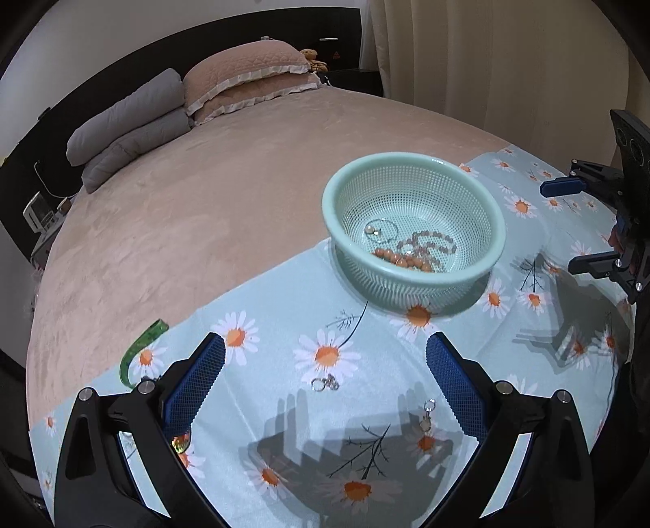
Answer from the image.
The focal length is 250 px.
* **the point at (189, 90) distance from lens (millimeters):** 839
* **the point at (355, 154) → the point at (340, 165) length (millimeters):** 54
* **camera proximity the point at (466, 447) vs the point at (386, 60):** point at (466, 447)
* **Distance (the point at (189, 90), the point at (386, 60)) (millimeters):** 1167
* **more distant: the point at (340, 165) or the point at (359, 428):** point at (340, 165)
* **measured depth of the point at (355, 154) (millimeters):** 479
* **the point at (353, 232) depth value (millimeters):** 326
* **the point at (353, 232)–the point at (359, 428) distance (millimeters):** 234
